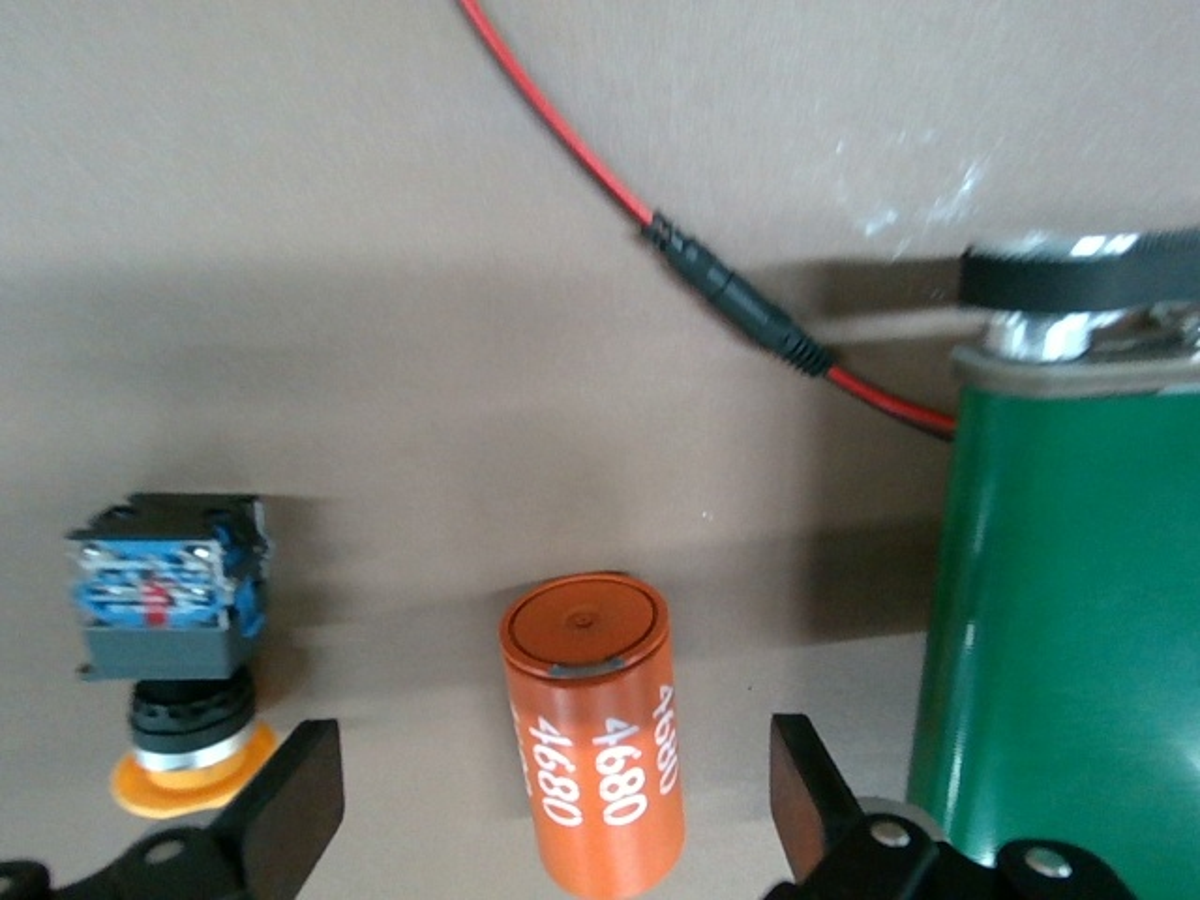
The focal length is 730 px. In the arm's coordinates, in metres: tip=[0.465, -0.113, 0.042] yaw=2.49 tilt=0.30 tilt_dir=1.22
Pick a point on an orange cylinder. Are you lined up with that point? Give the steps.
Orange cylinder: pixel (585, 638)
Spot straight below the gripper: (558, 695)
Gap right in the image ≈ 0.007 m
Gap up in the image ≈ 0.007 m
Image right, in the arm's axes = (cos(yaw), sin(yaw)) = (cos(2.49), sin(2.49)) = (-0.795, 0.606)
Image up, in the arm's axes = (-sin(yaw), cos(yaw)) = (-0.606, -0.795)
Move = gap right × image right + gap up × image up = 0.007 × (-0.795, 0.606) + 0.007 × (-0.606, -0.795) = (-0.010, -0.001) m
New position = tip + move = (0.465, -0.113) + (-0.010, -0.001) = (0.455, -0.114) m
Distance to move = √((-0.010)² + (-0.001)²) = 0.010 m
Lined up (within 0.02 m)? 0.010 < 0.02, so yes
